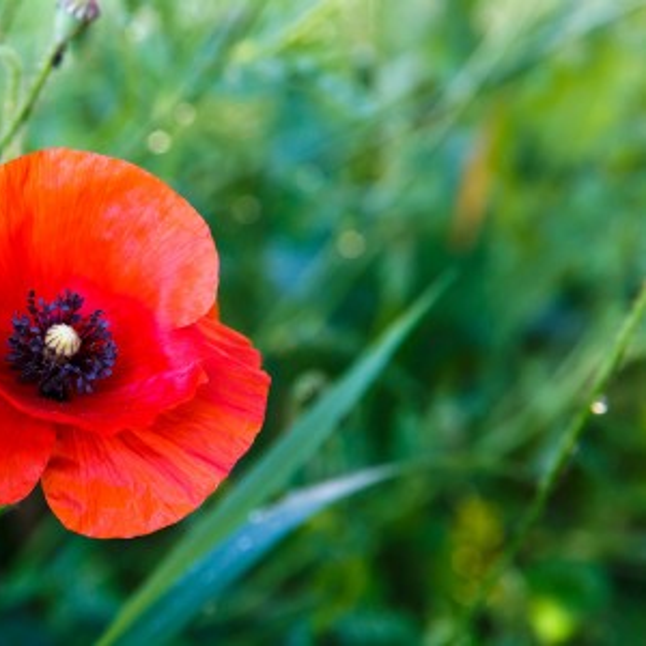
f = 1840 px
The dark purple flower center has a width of 1.9cm.
